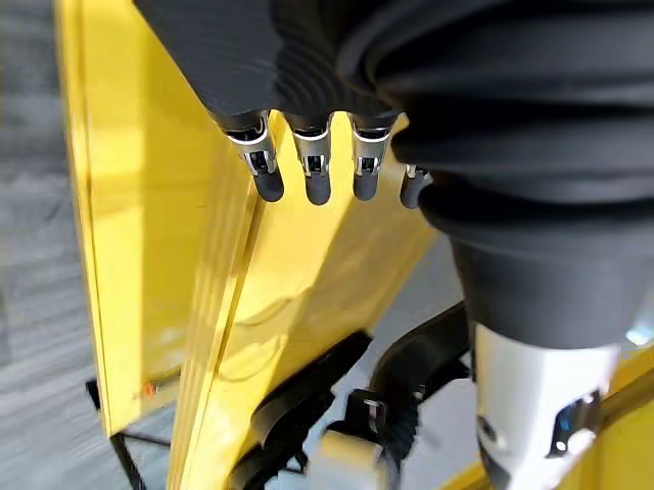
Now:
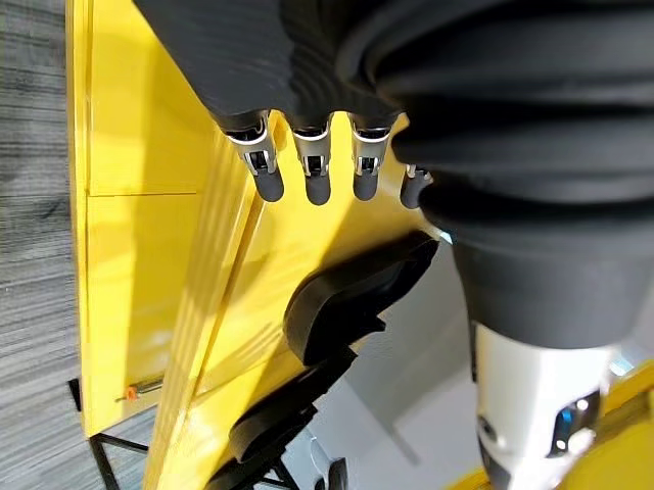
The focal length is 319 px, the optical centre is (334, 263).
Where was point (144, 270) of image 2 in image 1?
[152, 265]
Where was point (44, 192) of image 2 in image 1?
[45, 193]
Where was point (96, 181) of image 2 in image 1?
[97, 178]
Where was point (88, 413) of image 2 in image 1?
[107, 412]
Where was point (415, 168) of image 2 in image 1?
on the gripper
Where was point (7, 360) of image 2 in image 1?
[23, 364]
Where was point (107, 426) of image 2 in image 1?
[128, 424]
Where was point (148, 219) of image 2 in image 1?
[152, 214]
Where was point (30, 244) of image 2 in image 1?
[35, 246]
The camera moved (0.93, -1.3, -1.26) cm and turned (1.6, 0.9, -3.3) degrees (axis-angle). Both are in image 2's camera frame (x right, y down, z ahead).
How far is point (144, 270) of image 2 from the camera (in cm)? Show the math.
Match in image 1: (152, 265)
Lens distortion: small
With the camera's turn undone = (152, 265) rotated by (-1.6, -0.9, 3.3) degrees = (145, 263)
Parallax in y = 263 - 270 = -7 px, too small to triangulate
Depth: about 68.7 cm
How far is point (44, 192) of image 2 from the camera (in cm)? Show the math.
Match in image 1: (45, 193)
Lens distortion: small
With the camera's turn undone = (45, 193) rotated by (-1.6, -0.9, 3.3) degrees = (42, 185)
Parallax in y = 185 - 192 = -7 px, too small to triangulate
Depth: about 66.8 cm
